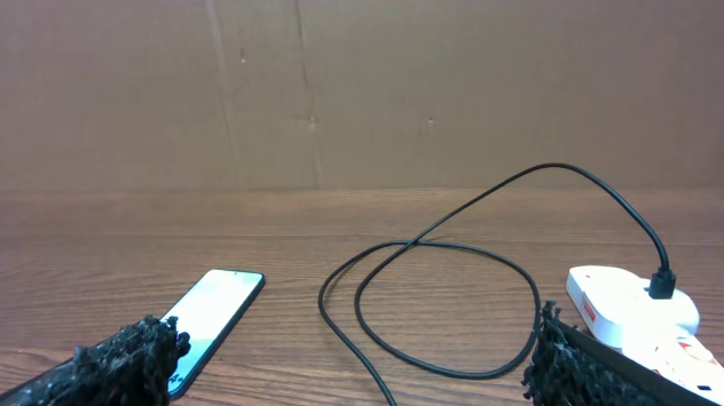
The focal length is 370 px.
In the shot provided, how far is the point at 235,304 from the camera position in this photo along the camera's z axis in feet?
1.25

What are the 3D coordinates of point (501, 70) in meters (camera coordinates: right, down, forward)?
(0.203, -0.194, 0.541)

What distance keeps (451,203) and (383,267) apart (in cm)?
19.5

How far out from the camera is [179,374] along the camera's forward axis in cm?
30.5

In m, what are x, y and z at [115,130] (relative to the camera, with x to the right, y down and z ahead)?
(-0.450, -0.132, 0.668)

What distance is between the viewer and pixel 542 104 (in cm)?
55.3

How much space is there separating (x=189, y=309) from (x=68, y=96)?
53.4cm

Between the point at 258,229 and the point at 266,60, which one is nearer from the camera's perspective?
the point at 258,229

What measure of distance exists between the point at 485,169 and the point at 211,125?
18.45 inches

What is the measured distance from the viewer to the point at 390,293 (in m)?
0.39

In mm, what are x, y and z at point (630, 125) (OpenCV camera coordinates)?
(397, -115, 548)

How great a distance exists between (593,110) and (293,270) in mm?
486

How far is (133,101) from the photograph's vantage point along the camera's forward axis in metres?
0.64

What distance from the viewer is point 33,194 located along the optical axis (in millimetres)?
738

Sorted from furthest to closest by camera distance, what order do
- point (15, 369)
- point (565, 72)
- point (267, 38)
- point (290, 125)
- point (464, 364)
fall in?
point (290, 125)
point (267, 38)
point (565, 72)
point (15, 369)
point (464, 364)

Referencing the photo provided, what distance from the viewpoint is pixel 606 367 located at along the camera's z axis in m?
0.07

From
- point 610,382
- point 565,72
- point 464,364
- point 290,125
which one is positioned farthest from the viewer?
point 290,125

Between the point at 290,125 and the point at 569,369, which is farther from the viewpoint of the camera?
the point at 290,125

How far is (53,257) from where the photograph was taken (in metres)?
0.51

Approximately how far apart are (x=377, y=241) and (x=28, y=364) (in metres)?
0.37

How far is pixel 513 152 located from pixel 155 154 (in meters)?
0.63

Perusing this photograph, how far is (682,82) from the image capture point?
20.31 inches

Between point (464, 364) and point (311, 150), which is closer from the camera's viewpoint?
point (464, 364)
